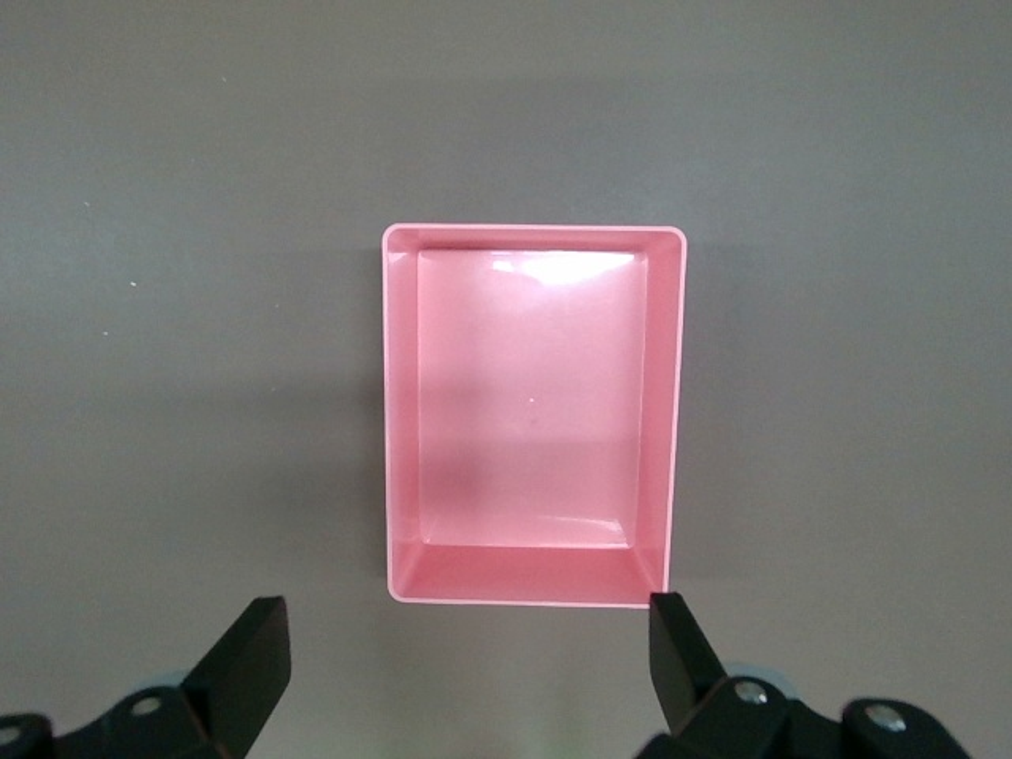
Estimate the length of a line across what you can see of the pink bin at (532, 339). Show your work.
True span: about 24.6 cm
Edges: (385, 413), (675, 417)
Apparent span = sqrt((675 - 385)^2 + (417 - 413)^2) = 290 px
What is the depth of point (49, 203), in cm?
58.5
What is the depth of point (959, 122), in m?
0.545
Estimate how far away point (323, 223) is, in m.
0.581
